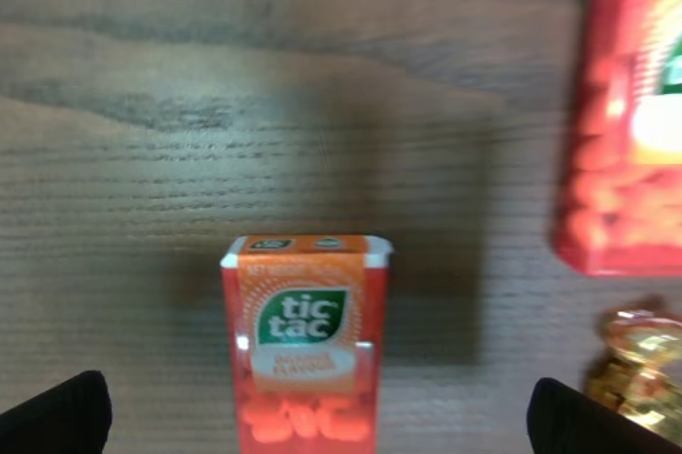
To drag the gold-wrapped candy near (649, 383) away from the centre of the photo, which way should it be pulled, right or left? Answer: Right.
Should someone push the gold-wrapped candy near (649, 383) rightward, as the camera sees it, to bring it within the gripper's reach? Answer: No.
